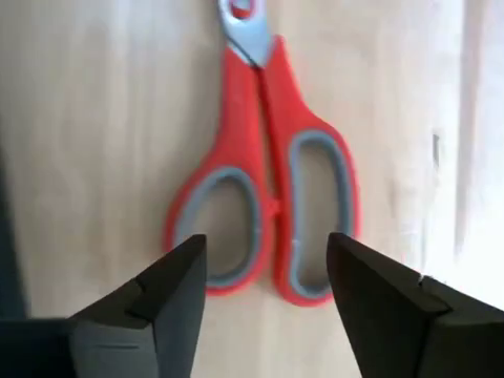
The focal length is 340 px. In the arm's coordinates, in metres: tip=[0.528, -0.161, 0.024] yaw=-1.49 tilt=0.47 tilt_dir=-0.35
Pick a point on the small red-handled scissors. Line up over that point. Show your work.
Small red-handled scissors: pixel (264, 200)
Going straight down, the gripper lands at: (258, 243)
Offset right in the picture: about 0.002 m
Offset up in the picture: about 0.016 m
Picture right, in the arm's axes = (cos(yaw), sin(yaw)) = (cos(-1.49), sin(-1.49)) = (0.081, -0.997)
Picture up, in the arm's axes = (-sin(yaw), cos(yaw)) = (0.997, 0.081)
Move = offset right * picture right + offset up * picture up = 0.002 * (0.081, -0.997) + 0.016 * (0.997, 0.081) = (0.016, -0.001) m
New position = tip + move = (0.528, -0.161) + (0.016, -0.001) = (0.544, -0.162) m
Distance to move = sqrt(0.016^2 + (-0.001)^2) = 0.016 m
Lined up already (within 0.02 m)? 0.016 < 0.02, so yes
